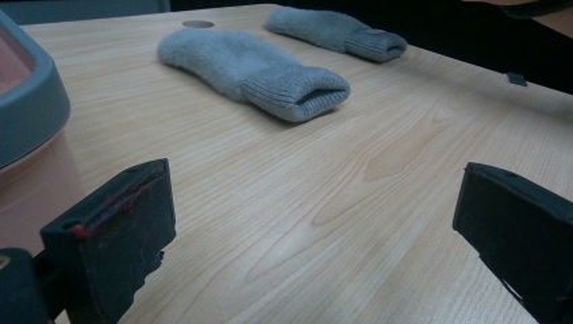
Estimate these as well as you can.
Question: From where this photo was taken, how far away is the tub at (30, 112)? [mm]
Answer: 79

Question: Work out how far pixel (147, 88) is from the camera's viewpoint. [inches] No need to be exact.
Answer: 11

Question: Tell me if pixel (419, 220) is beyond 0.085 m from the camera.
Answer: yes

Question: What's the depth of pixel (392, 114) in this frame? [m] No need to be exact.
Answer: 0.29

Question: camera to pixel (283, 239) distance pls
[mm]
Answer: 157

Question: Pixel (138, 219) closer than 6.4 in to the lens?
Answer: yes

